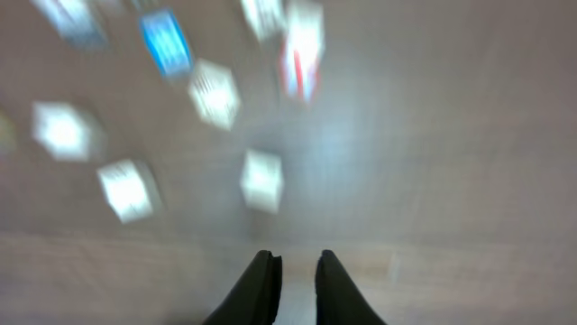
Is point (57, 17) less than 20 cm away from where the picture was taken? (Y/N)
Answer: N
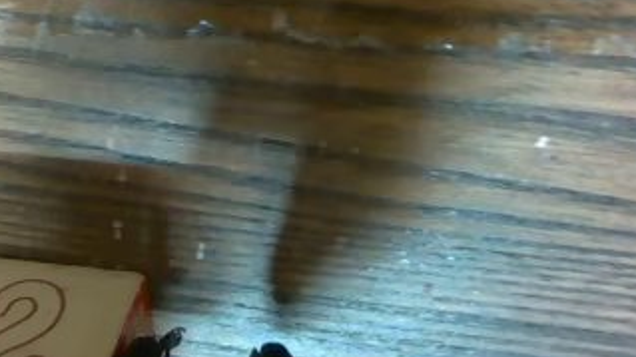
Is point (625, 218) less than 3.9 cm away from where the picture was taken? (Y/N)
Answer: N
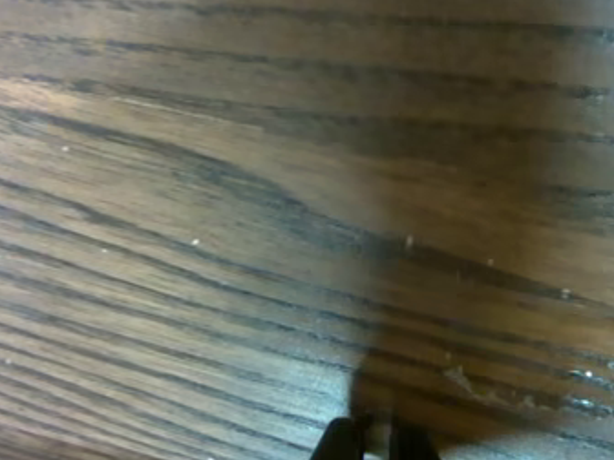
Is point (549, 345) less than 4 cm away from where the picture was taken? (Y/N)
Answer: N
